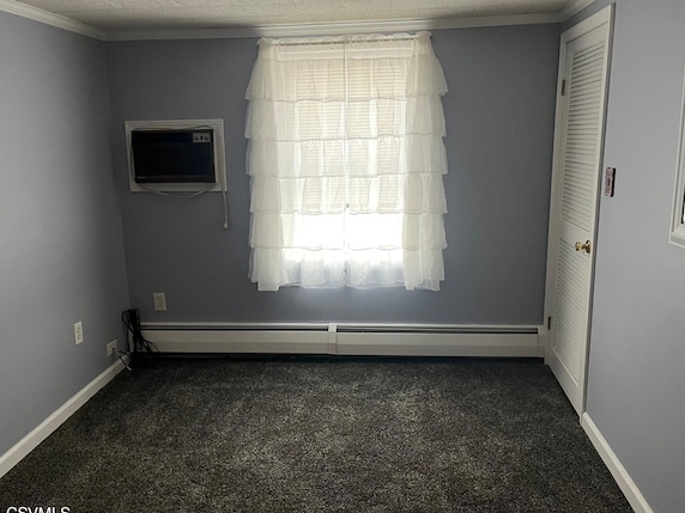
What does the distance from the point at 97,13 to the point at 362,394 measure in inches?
102

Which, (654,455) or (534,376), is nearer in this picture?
(654,455)

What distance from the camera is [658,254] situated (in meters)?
1.94

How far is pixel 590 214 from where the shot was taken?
8.71 feet

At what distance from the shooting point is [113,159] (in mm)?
3428

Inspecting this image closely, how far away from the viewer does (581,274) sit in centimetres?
284

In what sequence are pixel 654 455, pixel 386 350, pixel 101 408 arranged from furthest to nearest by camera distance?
pixel 386 350 > pixel 101 408 > pixel 654 455

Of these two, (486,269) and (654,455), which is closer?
(654,455)

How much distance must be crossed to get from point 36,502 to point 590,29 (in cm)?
332

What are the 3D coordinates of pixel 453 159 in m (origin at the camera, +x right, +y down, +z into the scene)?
(0.70, -0.61, 3.34)

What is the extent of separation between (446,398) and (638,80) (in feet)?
6.17

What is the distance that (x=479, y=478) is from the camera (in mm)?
2337

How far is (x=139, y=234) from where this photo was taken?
3.57 m

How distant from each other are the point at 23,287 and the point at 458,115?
259 centimetres

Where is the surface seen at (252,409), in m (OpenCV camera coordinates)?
(-0.51, 0.86, 2.99)

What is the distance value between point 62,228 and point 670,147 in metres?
2.88

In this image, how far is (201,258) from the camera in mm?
3587

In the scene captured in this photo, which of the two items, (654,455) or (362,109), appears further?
(362,109)

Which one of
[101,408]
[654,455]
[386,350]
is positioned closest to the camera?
[654,455]

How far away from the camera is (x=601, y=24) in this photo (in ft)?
8.08

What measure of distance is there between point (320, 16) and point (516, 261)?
1.93m

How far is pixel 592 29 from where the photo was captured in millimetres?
2592

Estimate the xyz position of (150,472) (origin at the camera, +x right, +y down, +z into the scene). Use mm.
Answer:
(-880, 991, 2420)
